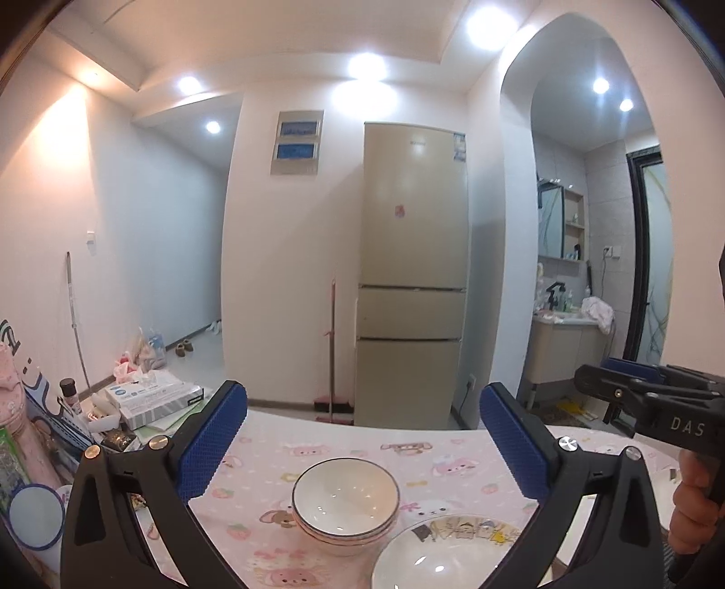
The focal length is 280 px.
the counter seen at (457, 457) depth: 0.43 m
nearer the camera, the point at (343, 274) or the beige fridge seen at (412, 289): the beige fridge seen at (412, 289)
which farther the point at (180, 414) vs the point at (405, 337): the point at (405, 337)
the point at (244, 277) range from camera: 1.73 m
real distance the counter seen at (457, 457) to the beige fridge seen at (412, 289): 0.91 m
